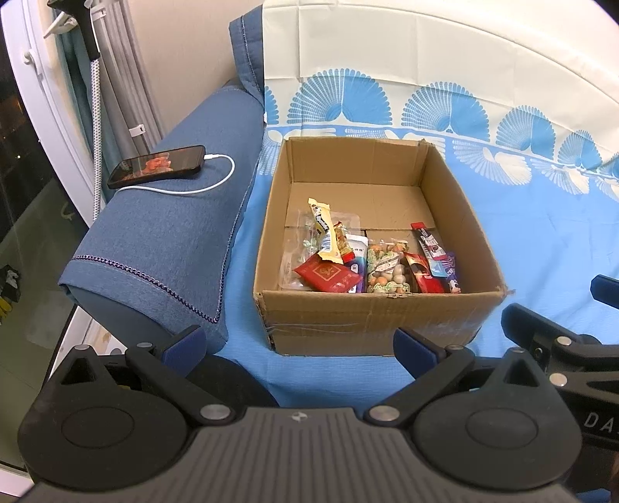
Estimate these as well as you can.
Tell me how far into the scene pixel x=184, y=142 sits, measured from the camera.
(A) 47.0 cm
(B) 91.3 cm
(A) 47.0 cm
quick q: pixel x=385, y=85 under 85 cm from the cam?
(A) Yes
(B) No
(A) Yes
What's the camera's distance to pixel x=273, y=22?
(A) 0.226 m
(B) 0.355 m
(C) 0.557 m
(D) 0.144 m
(C) 0.557 m
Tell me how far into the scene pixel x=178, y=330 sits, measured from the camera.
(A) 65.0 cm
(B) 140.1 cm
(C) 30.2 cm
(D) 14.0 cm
(C) 30.2 cm
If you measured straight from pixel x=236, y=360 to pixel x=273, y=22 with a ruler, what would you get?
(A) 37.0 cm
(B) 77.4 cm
(B) 77.4 cm
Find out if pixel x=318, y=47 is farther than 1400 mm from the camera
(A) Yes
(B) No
(B) No
